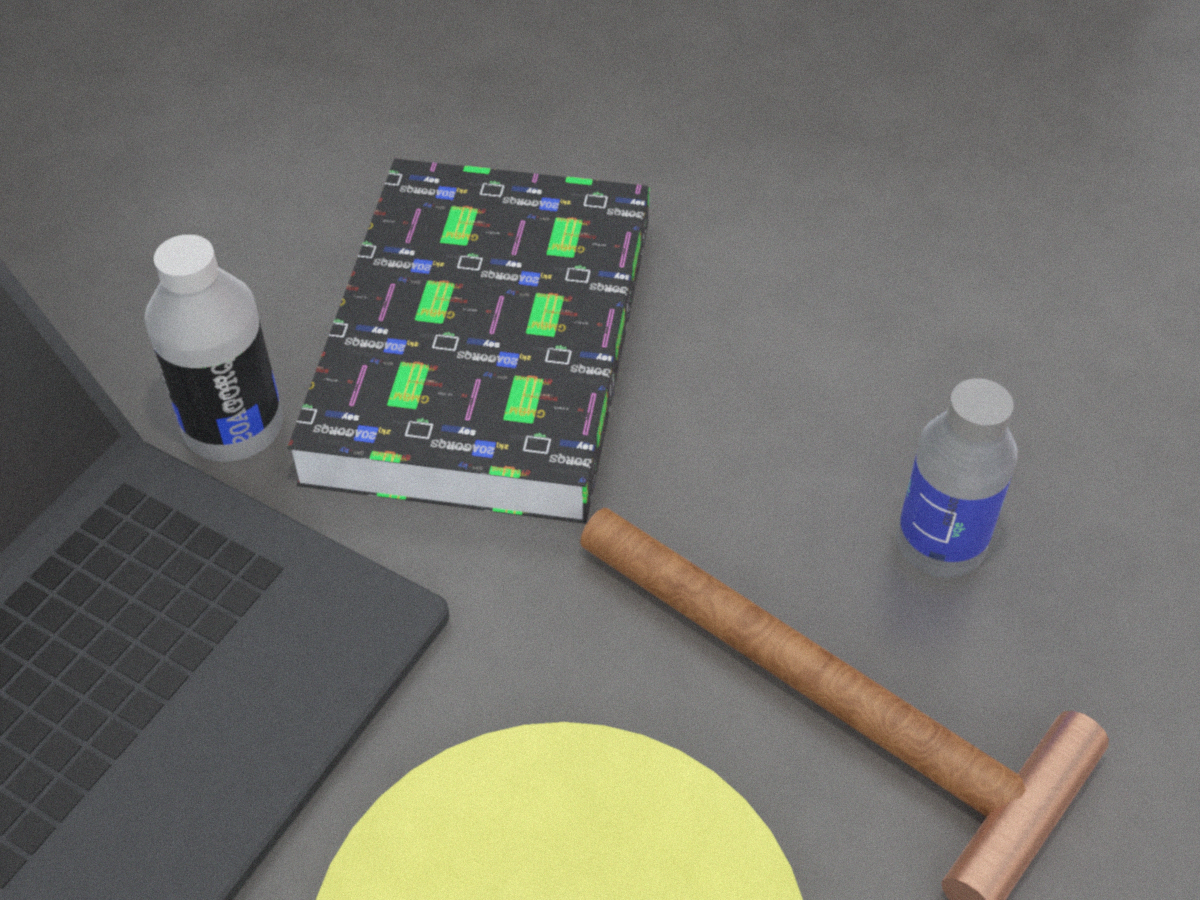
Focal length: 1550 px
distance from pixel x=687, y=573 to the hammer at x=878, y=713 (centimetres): 12.1
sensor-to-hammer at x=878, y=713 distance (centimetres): 75.0
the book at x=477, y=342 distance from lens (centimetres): 89.0
